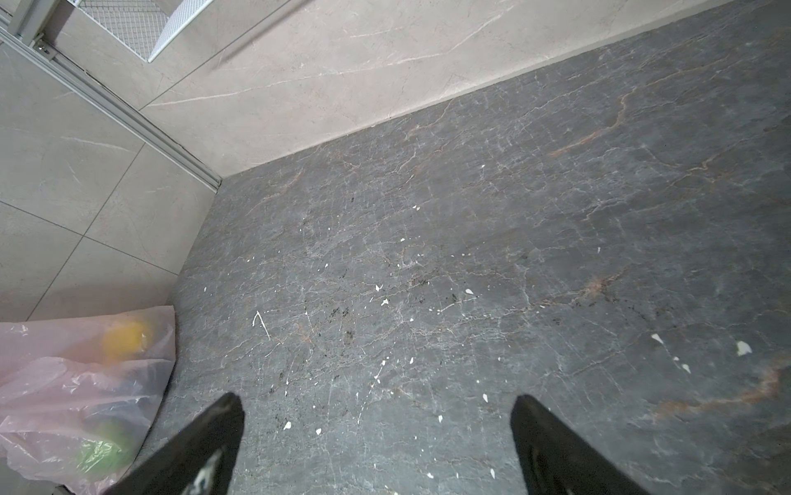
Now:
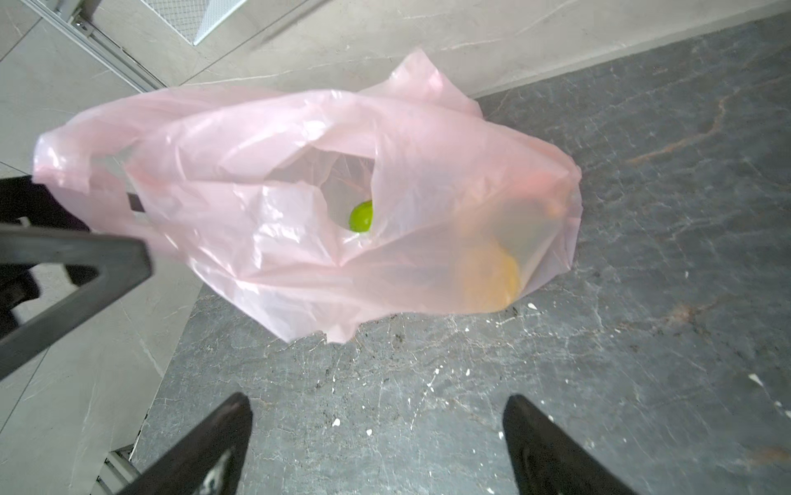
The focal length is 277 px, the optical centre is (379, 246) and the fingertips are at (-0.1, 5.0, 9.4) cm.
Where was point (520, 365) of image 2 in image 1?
[458, 348]
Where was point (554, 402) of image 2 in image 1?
[488, 380]
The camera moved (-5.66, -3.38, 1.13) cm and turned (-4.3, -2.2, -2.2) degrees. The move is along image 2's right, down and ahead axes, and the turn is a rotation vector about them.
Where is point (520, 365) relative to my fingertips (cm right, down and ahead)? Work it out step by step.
In image 1: (458, 348)
Lens distortion: small
Without the rotation = (458, 348) rotated by (4.3, 2.2, 2.2) degrees = (464, 329)
Shift in x = 464 − 520 = -56 px
Pixels from centre = 464 − 379 = 85 px
Depth = (focal length × move right − pixels from centre × move ahead) ÷ shift = (277 × (-5.66) − 85 × 1.13) ÷ (-56) = (-1567.82 − 96.05) ÷ (-56) = -1663.87 ÷ (-56) = 29.7 cm
Right of the camera ≈ 15.1 cm
Down from the camera ≈ 11.9 cm
From the fingertips = (right, down, depth) − fingertips = (15.1, 11.9, 29.7) − (-0.1, 5.0, 9.4) = (15.2, 6.9, 20.3) cm
Between the fingers? no
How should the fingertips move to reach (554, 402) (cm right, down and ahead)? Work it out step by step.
In image 1: (488, 380)
Lens distortion: small
Without the rotation = (488, 380) rotated by (4.3, 2.2, 2.2) degrees = (492, 361)
Shift in x = 492 − 554 = -62 px
Pixels from centre = 492 − 379 = 113 px
Depth = (focal length × move right − pixels from centre × move ahead) ÷ shift = (277 × (-5.66) − 113 × 1.13) ÷ (-62) = (-1567.82 − 127.69) ÷ (-62) = -1695.51 ÷ (-62) = 27.3 cm
Right of the camera ≈ 17.3 cm
Down from the camera ≈ 14.3 cm
From the fingertips = (right, down, depth) − fingertips = (17.3, 14.3, 27.3) − (-0.1, 5.0, 9.4) = (17.4, 9.3, 17.9) cm
Between the fingers? no
